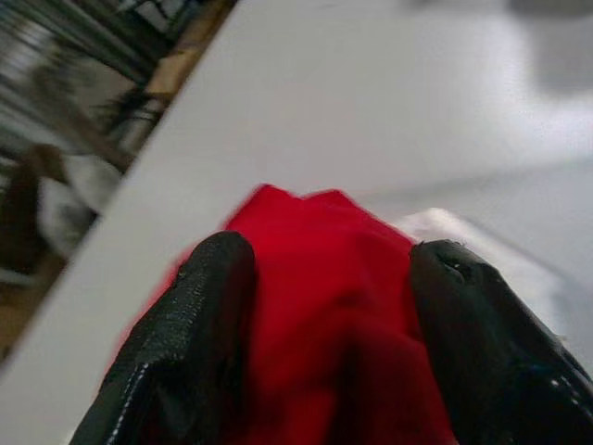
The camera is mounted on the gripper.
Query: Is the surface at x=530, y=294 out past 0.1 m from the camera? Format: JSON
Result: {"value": true}
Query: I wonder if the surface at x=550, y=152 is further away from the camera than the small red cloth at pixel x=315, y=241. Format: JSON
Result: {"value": true}
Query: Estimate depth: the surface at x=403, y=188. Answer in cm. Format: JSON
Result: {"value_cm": 21.8}
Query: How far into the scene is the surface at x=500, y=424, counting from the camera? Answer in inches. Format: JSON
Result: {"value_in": 2.4}
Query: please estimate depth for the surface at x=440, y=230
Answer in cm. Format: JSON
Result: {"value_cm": 18.1}
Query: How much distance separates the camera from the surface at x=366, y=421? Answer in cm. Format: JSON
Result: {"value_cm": 8.0}
